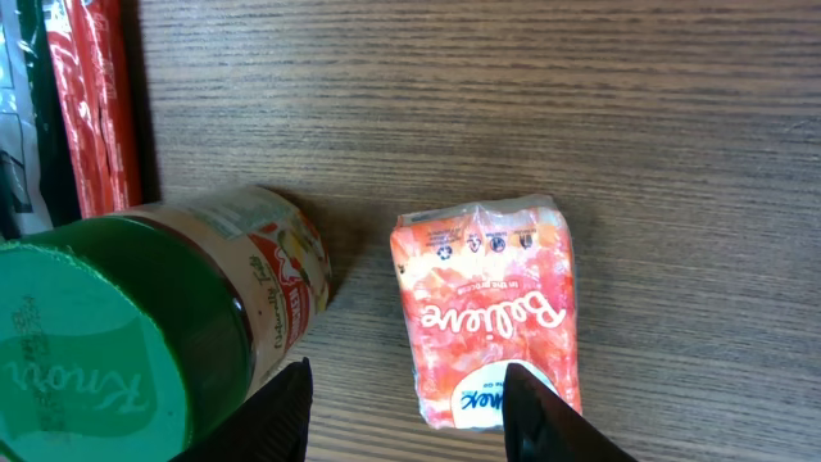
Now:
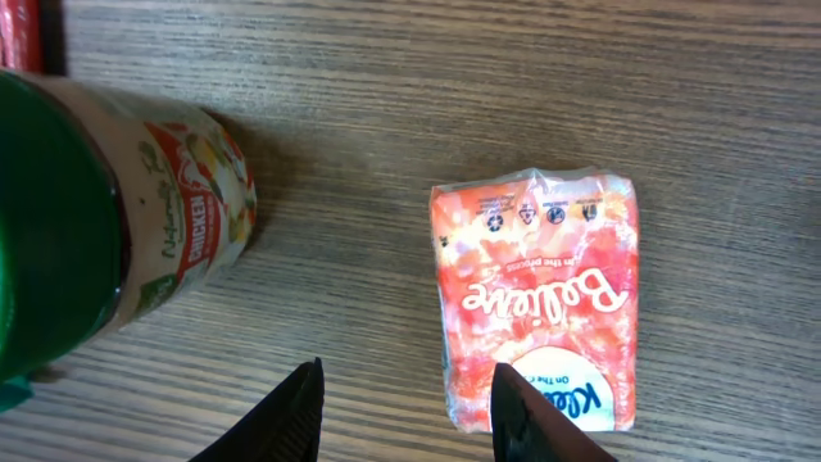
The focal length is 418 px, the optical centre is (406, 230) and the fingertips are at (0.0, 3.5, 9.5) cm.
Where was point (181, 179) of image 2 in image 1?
[281, 279]
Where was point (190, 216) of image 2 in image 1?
[290, 308]
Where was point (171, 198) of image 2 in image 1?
[277, 300]
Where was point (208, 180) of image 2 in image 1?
[299, 271]
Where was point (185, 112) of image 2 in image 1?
[270, 205]
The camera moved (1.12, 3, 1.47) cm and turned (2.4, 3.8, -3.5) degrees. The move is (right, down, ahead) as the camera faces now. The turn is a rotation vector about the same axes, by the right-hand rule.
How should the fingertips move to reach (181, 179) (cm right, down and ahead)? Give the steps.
Match in image 1: (281, 279)
Lens distortion: small
Corrected for the turn = (281, 279) rotated by (-2.4, -3.8, 3.5) degrees = (246, 289)
Parallax in y = 289 - 179 = 110 px
Pixels from centre = 289 - 230 = 59 px
Depth = (focal length * move down - pixels from centre * move ahead) / parallax = (418 * 3 - 59 * 1.47) / 110 = (1254 - 86.73) / 110 = 1167.27 / 110 = 10.6 cm
Right of the camera = (x - centre x) * depth / focal length = (181 - 406) * 10.6 / 418 = -5.7 cm
Down from the camera = (y - centre y) * depth / focal length = (179 - 230) * 10.6 / 418 = -1.3 cm
From the fingertips = (right, down, depth) - fingertips = (-5.7, -1.3, 10.6) - (0.0, 3.5, 9.5) = (-5.7, -4.8, 1.1) cm
If I closed now, would that point be between the fingertips? no
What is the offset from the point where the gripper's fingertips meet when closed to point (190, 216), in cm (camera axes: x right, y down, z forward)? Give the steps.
Match in image 1: (290, 308)
Lens distortion: small
Corrected for the turn = (290, 308) rotated by (-2.4, -3.8, 3.5) degrees = (253, 320)
Parallax in y = 320 - 216 = 104 px
Pixels from centre = 320 - 230 = 90 px
Depth = (focal length * move down - pixels from centre * move ahead) / parallax = (418 * 3 - 90 * 1.47) / 104 = (1254 - 132.3) / 104 = 1121.7 / 104 = 10.8 cm
Right of the camera = (x - centre x) * depth / focal length = (190 - 406) * 10.8 / 418 = -5.6 cm
Down from the camera = (y - centre y) * depth / focal length = (216 - 230) * 10.8 / 418 = -0.4 cm
From the fingertips = (right, down, depth) - fingertips = (-5.6, -0.4, 10.8) - (0.0, 3.5, 9.5) = (-5.6, -3.9, 1.3) cm
If I closed now, would that point be between the fingertips? no
